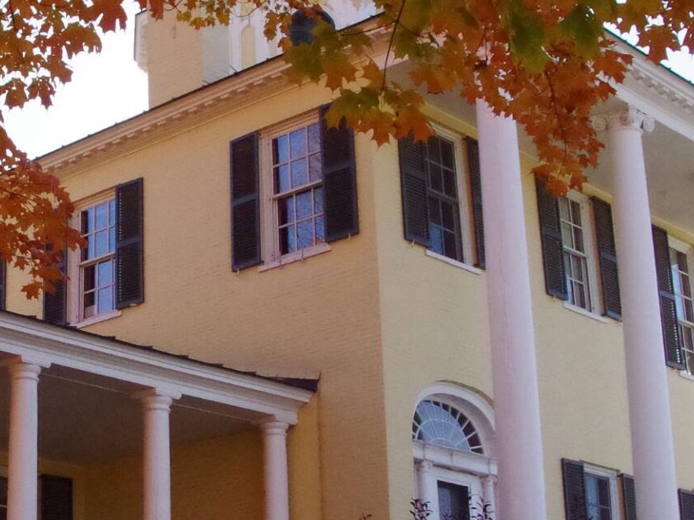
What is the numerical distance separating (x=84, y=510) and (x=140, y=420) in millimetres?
2999

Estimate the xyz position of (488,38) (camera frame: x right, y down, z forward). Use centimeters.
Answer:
(75, -119, 879)

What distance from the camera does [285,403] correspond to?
63.6ft

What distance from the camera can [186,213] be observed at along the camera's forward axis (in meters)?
21.8

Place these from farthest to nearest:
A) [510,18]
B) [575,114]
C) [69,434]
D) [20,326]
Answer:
[69,434]
[20,326]
[575,114]
[510,18]

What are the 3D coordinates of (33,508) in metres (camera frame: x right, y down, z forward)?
(-3.23, 2.57, 16.27)

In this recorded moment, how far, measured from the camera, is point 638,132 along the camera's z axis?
21.3 metres

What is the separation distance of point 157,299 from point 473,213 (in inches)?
175

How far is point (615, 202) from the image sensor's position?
70.9 ft

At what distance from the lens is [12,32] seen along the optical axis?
879 cm

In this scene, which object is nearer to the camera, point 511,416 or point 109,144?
point 511,416

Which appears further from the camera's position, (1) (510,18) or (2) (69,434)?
(2) (69,434)

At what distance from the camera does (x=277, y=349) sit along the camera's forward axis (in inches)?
800

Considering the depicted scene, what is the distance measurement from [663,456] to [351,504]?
12.1 ft

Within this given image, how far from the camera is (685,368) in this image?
2494cm

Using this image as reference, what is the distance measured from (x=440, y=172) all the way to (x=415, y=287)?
1.85 metres

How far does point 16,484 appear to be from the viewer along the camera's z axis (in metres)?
16.3

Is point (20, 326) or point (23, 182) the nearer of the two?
point (23, 182)

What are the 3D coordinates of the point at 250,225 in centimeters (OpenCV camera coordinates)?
(-126, -45, 2088)

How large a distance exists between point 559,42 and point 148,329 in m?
13.9

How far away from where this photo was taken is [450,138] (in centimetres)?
2137

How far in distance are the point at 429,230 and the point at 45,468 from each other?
621cm

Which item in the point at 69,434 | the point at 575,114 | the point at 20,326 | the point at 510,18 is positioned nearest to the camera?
the point at 510,18
